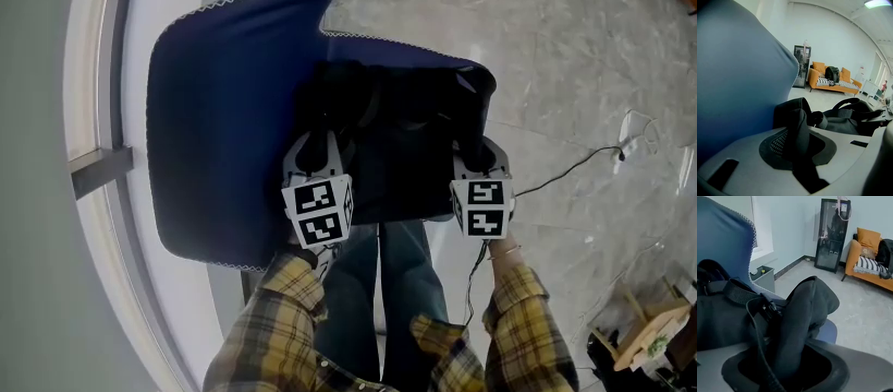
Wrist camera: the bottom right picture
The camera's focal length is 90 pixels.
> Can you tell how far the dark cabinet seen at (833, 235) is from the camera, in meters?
1.053 m
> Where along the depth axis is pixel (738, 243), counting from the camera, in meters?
0.240 m
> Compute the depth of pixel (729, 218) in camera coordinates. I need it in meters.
0.190 m
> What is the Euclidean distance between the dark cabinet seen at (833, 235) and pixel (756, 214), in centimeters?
98.3 cm
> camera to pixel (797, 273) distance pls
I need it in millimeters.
1310 mm
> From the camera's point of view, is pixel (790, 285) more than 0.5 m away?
Yes
